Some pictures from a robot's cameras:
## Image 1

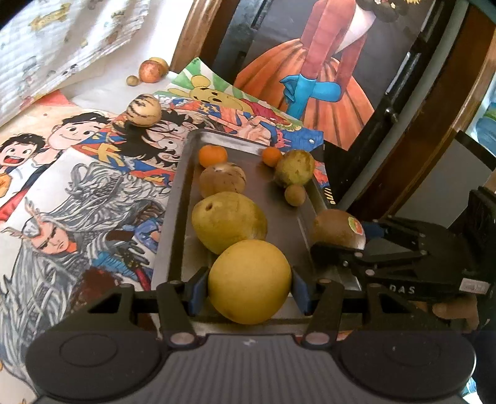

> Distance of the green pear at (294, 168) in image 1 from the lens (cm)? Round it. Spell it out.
twenty-nine centimetres
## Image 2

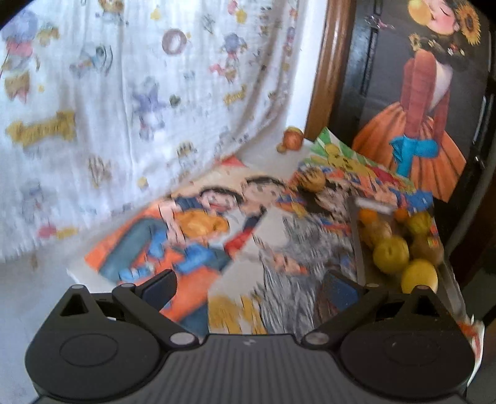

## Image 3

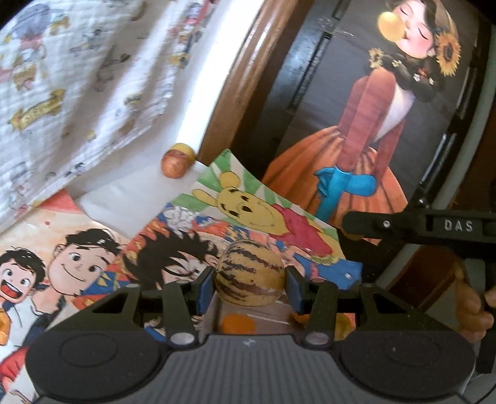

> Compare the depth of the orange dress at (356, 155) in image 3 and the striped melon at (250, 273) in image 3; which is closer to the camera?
the striped melon
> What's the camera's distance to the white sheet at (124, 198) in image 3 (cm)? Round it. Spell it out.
thirty-six centimetres
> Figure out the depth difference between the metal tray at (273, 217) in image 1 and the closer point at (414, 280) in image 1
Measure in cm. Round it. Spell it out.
fourteen centimetres
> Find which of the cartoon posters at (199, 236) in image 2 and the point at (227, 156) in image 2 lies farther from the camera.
the point at (227, 156) in image 2
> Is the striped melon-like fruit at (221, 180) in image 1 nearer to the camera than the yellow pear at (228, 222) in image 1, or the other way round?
the yellow pear
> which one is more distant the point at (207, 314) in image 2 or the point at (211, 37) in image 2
the point at (211, 37) in image 2
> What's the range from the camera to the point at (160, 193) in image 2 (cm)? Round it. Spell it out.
thirty-one centimetres
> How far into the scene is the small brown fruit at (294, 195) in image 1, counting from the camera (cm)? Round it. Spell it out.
twenty-nine centimetres
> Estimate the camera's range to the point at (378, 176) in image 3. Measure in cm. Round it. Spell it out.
seventy-seven centimetres
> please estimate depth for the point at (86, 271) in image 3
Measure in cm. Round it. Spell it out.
twenty-two centimetres
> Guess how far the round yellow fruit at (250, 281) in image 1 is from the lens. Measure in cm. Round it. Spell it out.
eleven centimetres
